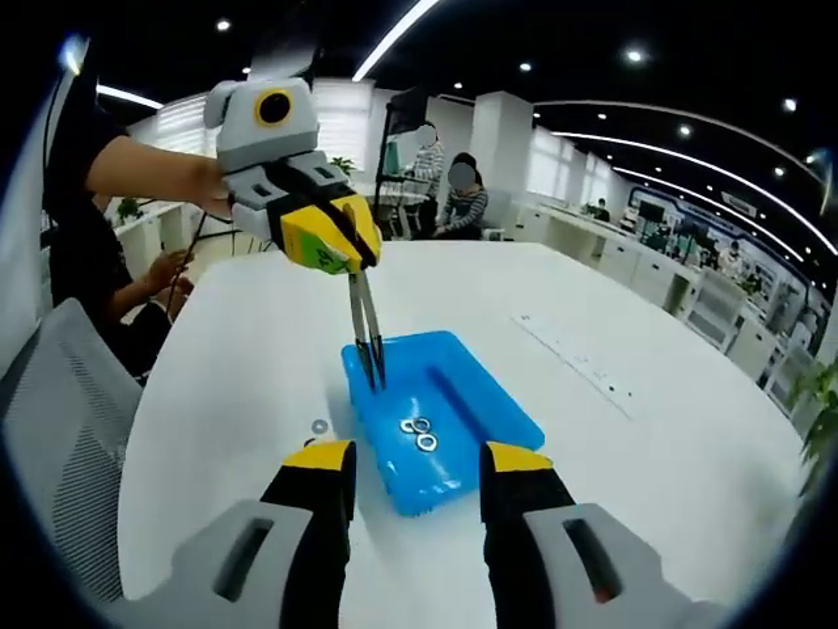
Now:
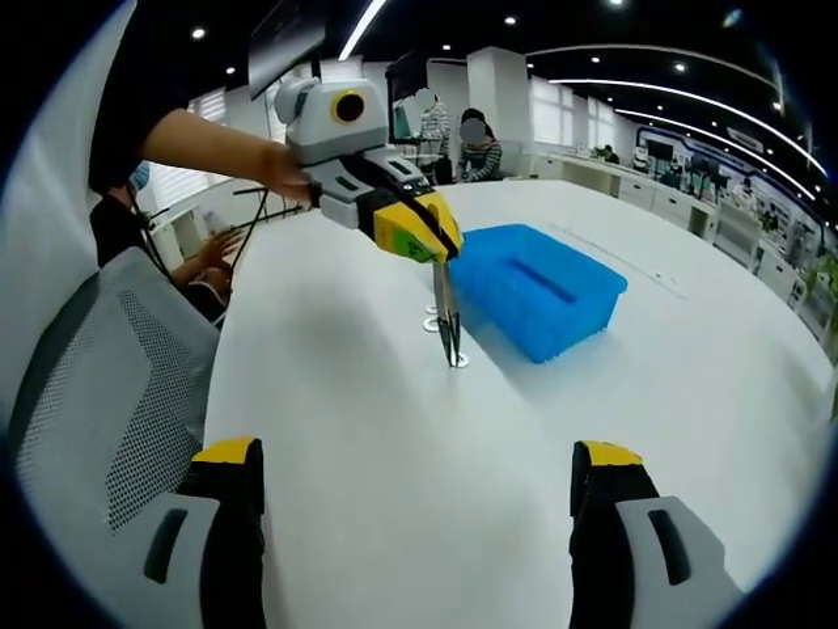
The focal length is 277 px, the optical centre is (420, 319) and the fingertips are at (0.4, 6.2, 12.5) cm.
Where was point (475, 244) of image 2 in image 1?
[400, 351]
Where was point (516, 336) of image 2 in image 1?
[395, 482]
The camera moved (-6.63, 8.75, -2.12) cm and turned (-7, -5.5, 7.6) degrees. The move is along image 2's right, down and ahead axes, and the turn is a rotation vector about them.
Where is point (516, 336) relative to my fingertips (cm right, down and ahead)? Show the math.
In image 1: (395, 482)
Lens distortion: too large to triangulate
Estimated depth ≈ 21.8 cm
Right of the camera ≈ 7.9 cm
Down from the camera ≈ 1.4 cm
From the fingertips = (right, down, depth) - fingertips = (7.9, 1.4, 21.8) - (0.4, 6.2, 12.5) = (7.5, -4.8, 9.3) cm
Would the fingertips close on that exact spot? no
